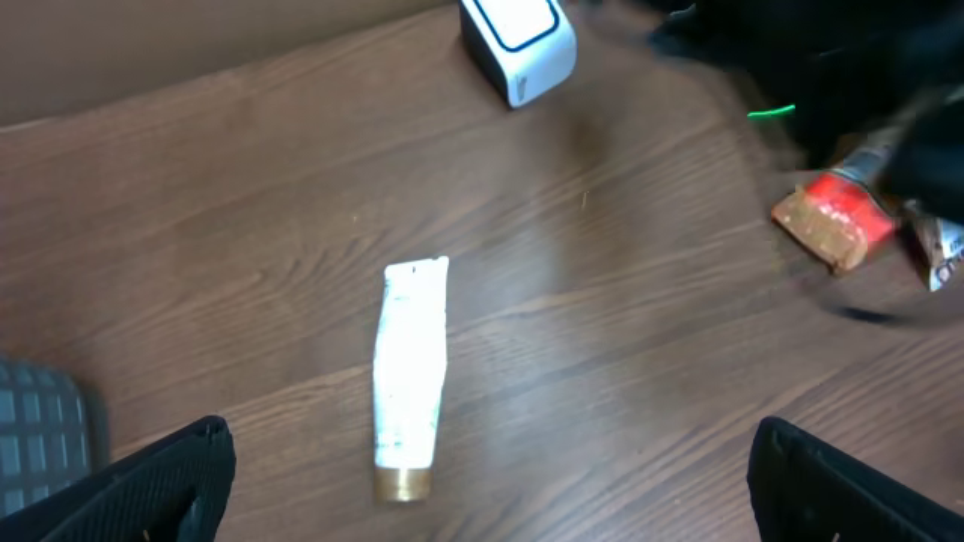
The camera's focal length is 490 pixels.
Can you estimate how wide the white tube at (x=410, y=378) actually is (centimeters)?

The white tube at (x=410, y=378): about 6 centimeters.

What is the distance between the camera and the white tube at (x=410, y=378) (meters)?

About 0.44 meters.

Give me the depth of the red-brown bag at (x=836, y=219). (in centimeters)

Estimated at 48 centimeters.

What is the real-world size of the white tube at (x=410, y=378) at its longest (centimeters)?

Probably 22 centimeters.

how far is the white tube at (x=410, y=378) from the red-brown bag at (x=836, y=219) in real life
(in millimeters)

About 442 millimeters apart.

